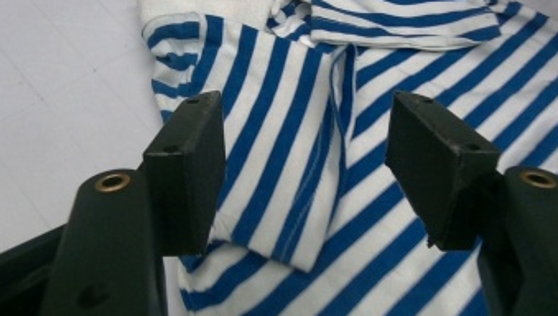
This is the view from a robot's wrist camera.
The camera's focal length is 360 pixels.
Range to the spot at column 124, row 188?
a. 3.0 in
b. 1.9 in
a
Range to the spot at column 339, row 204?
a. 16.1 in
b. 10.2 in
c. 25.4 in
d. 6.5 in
d
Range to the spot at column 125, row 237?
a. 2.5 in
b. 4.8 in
a
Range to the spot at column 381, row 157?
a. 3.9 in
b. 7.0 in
b
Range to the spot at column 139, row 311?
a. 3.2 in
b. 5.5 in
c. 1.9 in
c
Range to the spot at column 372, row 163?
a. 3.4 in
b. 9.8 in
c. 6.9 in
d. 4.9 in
c
